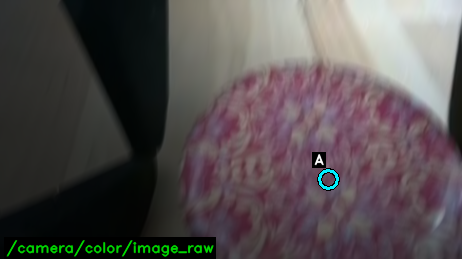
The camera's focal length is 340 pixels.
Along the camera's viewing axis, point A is 7.3 cm out.
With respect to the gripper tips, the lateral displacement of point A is 0.7 cm to the right.
